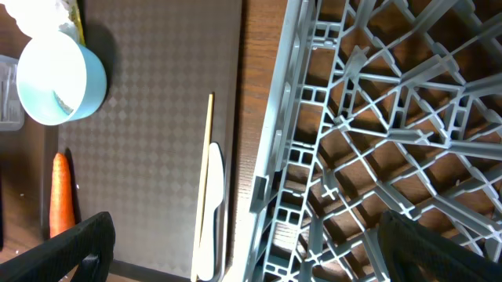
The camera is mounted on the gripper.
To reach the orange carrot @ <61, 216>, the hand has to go left.
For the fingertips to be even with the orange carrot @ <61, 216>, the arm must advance 8.2 in.
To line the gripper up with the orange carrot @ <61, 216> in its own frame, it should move 10.5 in to the left and 7.0 in down.
